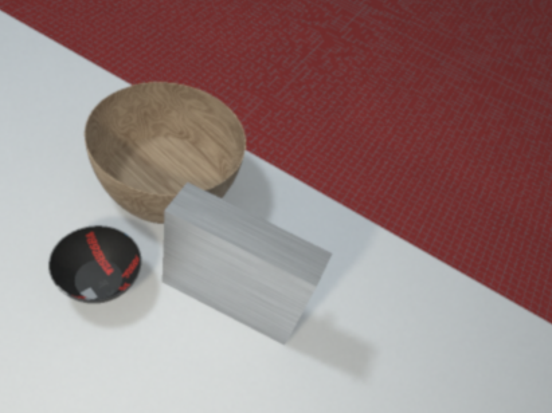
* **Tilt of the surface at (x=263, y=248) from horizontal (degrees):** 0
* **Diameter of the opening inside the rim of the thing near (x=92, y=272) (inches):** 3.3
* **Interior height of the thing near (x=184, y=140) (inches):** 2.7
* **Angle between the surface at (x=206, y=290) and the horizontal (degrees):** 90
